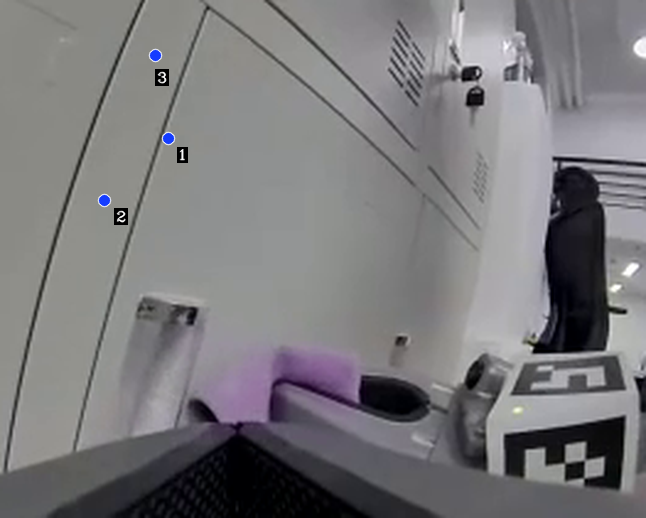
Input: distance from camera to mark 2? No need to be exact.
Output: 13 centimeters
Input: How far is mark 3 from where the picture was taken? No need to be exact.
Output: 14 centimeters
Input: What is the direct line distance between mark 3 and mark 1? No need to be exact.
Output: 4 centimeters
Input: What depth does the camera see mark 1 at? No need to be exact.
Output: 15 centimeters
